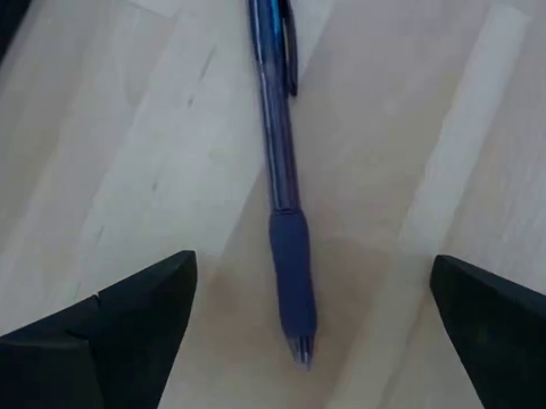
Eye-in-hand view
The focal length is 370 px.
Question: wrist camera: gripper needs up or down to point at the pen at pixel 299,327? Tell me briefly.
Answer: Down, in its own frame.

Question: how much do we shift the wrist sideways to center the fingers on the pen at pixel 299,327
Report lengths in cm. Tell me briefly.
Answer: 0.5 cm to the left, roughly.

